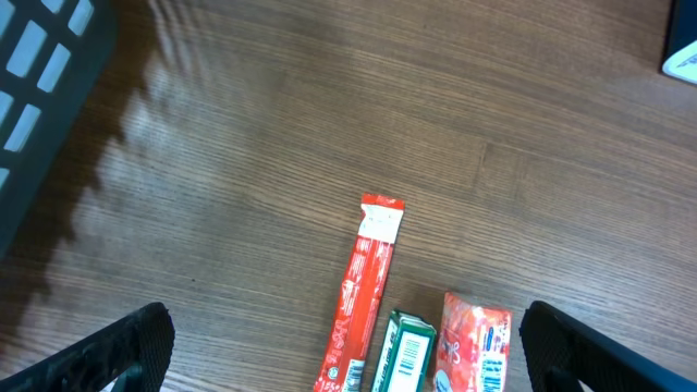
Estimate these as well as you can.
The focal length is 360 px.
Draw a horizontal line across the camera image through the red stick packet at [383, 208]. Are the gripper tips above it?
No.
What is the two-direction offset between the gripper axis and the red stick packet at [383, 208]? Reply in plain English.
In the gripper's frame, pointing the fingers straight at the red stick packet at [383, 208] calls for a shift of 2.5cm right and 4.7cm down.
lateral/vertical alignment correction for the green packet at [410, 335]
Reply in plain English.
To aim the arm at the green packet at [410, 335], jog it 3.9cm right and 10.6cm down.
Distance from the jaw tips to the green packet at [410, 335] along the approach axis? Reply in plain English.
The green packet at [410, 335] lies ahead of the gripper tips, along the gripper axis, by 9.2cm.
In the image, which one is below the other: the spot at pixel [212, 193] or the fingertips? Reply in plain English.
In the image, the fingertips are below the spot at pixel [212, 193].
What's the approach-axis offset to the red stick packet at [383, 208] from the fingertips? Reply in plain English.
The remaining forward travel before the fingers are even with the red stick packet at [383, 208] is 15.3cm.
